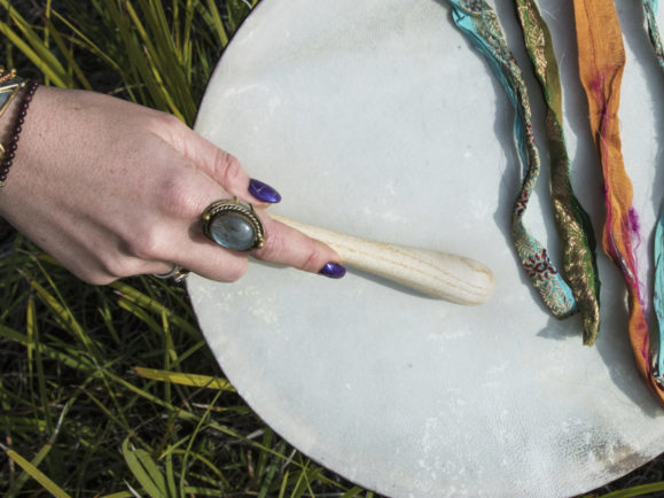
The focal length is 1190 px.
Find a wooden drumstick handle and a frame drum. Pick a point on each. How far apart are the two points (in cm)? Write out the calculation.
Wooden drumstick handle: pixel (407, 264), depth: about 66.5 cm
Frame drum: pixel (454, 189), depth: about 69.7 cm
Gap in the image plane: about 5.0 cm
Depth gap = 69.7 - 66.5 = 3.2 cm
Total distance = sqrt(gap in the image plane^2 + depth gap^2) = sqrt(5.0^2 + 3.2^2) = 5.9 cm
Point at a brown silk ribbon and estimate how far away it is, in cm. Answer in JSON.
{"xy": [606, 119], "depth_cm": 69.0}
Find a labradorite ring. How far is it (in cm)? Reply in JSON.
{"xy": [233, 225], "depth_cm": 62.1}
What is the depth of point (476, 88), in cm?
69.8
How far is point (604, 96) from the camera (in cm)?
69.0
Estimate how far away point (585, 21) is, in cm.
69.2
